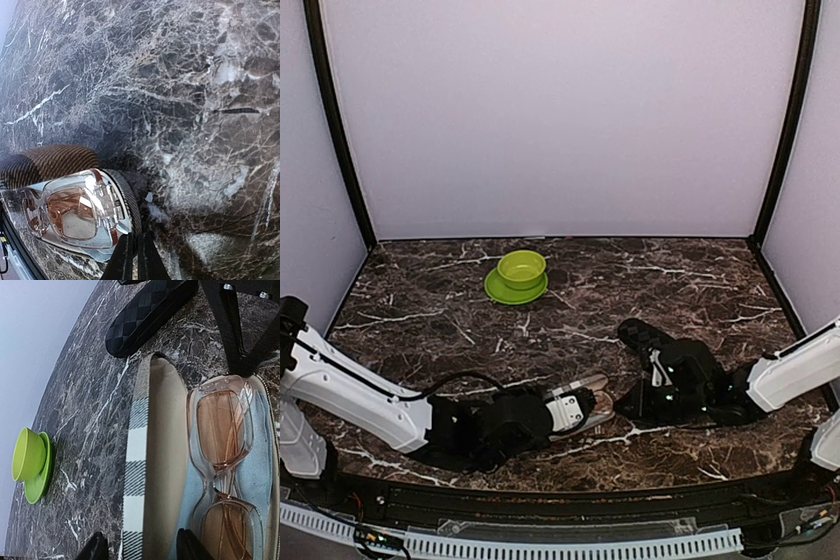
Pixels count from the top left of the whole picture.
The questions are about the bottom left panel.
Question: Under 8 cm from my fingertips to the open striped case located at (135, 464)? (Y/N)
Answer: Y

